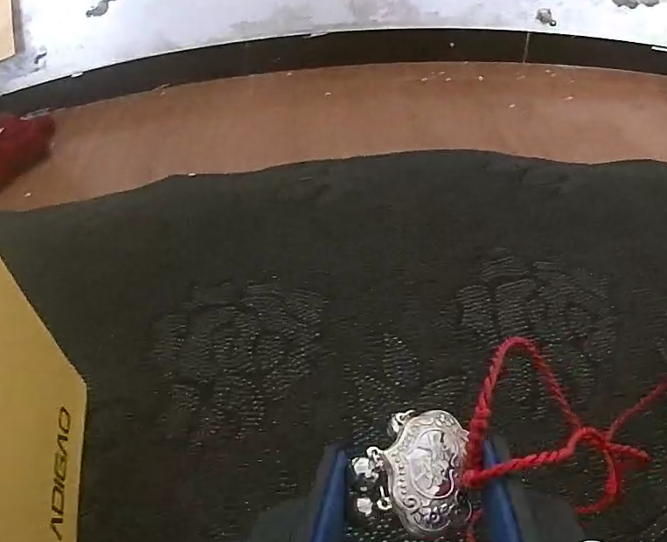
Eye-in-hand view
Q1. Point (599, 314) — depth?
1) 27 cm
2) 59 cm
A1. 1

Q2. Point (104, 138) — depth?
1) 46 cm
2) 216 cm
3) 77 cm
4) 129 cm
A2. 4

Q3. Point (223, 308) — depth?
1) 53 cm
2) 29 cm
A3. 2

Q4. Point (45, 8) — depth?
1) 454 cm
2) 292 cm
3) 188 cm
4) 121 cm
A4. 4

